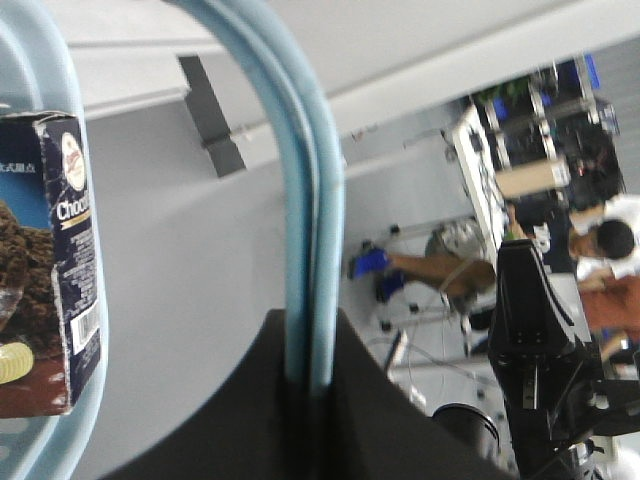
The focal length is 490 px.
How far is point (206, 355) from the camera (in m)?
1.33
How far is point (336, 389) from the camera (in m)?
0.08
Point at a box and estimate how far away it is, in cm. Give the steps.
Pixel: (50, 325)
Edges: (49, 414), (50, 112)
Size in the image = sqrt((50 - 49)^2 + (414 - 112)^2) = 302 px
Physical size: about 12.6 cm
Depth = focal length * physical size / size in the image = 490 * 12.6 / 302 = 20.4 cm
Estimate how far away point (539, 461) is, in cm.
35.5
